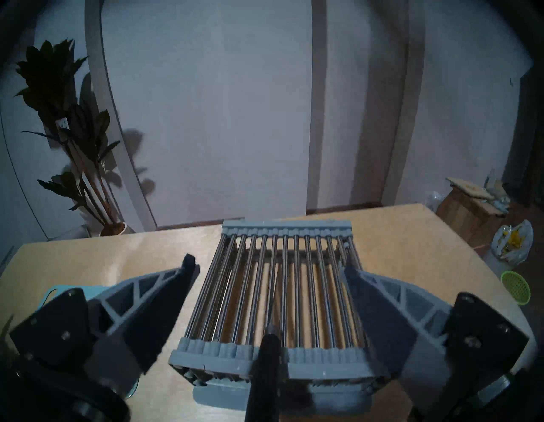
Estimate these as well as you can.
**Question:** How far back from the lens is the spot at pixel <412, 110> (meters)? No need to be exact. Answer in JSON.
**Answer:** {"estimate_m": 1.3}

**Question:** Estimate the distance between the camera and the spot at pixel <81, 228>. Give it in meters. No need to be exact. Answer in JSON.
**Answer:** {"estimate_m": 1.5}

**Question:** What's the distance from my viewpoint to the spot at pixel <77, 206> (meters)? No need to be exact. Answer in JSON.
**Answer:** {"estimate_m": 1.1}

**Question:** Estimate depth: the spot at pixel <185, 104>. Give it in meters. No need to be exact. Answer in JSON.
**Answer:** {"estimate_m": 1.3}

**Question:** Depth check: which is nearer the camera, the spot at pixel <427, 217> or the spot at pixel <202, 89>? Answer in JSON.
**Answer:** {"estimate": "spot at pixel <427, 217>"}

**Question:** What's the depth of the spot at pixel <77, 234> in this frame (meters)? No need to be exact. Answer in JSON.
**Answer:** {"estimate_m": 1.4}

**Question:** The spot at pixel <412, 110> from the spot at pixel <185, 104>, distance (meters)? No need to be exact. Answer in JSON.
**Answer:** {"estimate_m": 1.6}

